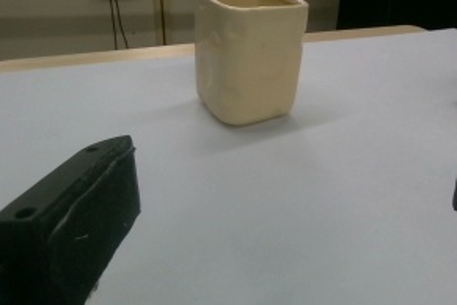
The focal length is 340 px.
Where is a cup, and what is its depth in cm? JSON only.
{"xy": [252, 19], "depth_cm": 25.9}
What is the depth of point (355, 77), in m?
0.440
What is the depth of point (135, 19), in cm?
139.0
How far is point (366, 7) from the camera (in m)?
1.475
